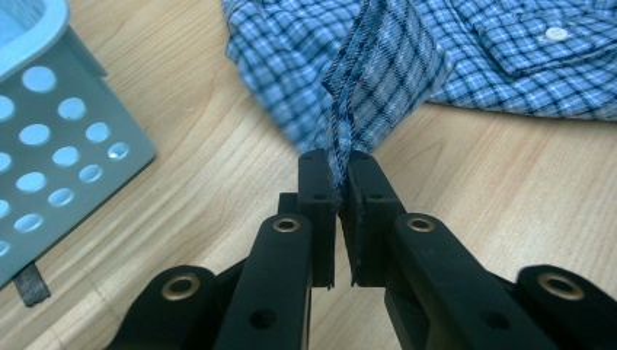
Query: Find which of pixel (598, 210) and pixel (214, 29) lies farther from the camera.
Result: Pixel (214, 29)
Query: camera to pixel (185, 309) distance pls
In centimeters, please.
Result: 5.4 cm
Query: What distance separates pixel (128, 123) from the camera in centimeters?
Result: 14.2 cm
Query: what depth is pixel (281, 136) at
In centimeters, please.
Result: 17.4 cm
